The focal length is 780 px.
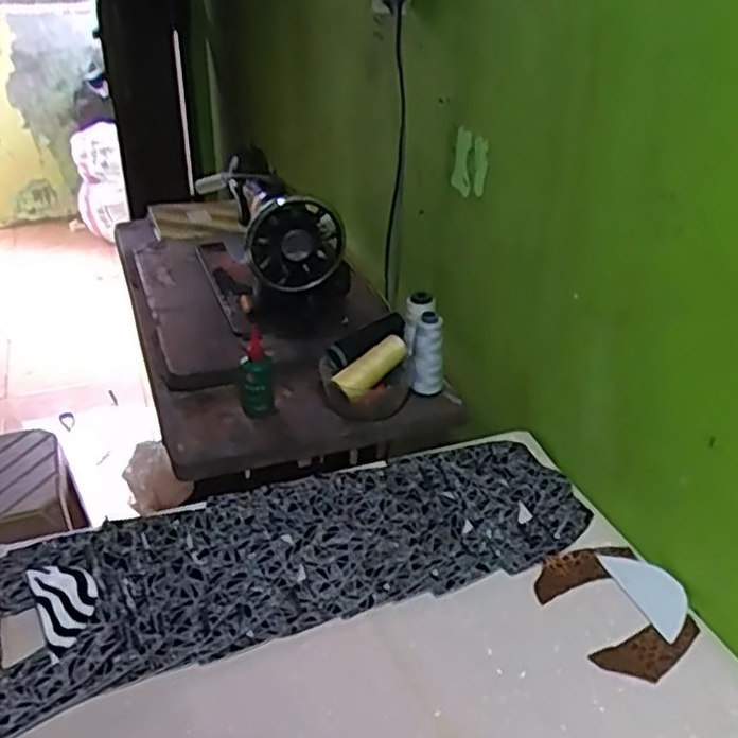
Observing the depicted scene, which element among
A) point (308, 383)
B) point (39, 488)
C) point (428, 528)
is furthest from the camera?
point (39, 488)

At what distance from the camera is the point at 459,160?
1.054 metres

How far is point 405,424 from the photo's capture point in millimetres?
1052

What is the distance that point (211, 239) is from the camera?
1546 mm

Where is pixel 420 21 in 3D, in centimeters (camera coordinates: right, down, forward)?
(7.3, -49.3, 111.1)

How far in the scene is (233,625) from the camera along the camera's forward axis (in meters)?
0.717

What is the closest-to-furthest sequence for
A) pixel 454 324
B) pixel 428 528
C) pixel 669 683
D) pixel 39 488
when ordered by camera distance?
1. pixel 669 683
2. pixel 428 528
3. pixel 454 324
4. pixel 39 488

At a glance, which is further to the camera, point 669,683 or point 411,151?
point 411,151

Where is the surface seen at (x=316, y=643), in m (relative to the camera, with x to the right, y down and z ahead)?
(-0.048, 0.249, 0.711)

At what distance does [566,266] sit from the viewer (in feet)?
2.879

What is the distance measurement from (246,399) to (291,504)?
0.216m

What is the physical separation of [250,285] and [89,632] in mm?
693

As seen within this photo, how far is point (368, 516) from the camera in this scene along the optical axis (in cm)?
84.1

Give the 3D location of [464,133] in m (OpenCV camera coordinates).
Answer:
(0.126, -0.311, 1.033)

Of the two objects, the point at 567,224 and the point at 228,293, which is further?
the point at 228,293

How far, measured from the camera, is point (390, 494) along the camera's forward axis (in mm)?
871

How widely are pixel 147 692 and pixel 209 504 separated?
0.217 m

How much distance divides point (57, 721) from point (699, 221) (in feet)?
2.219

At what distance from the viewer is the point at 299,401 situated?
3.427 feet

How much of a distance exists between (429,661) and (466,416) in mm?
444

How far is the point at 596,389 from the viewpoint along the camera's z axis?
0.858 m

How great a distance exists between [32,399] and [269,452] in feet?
6.466
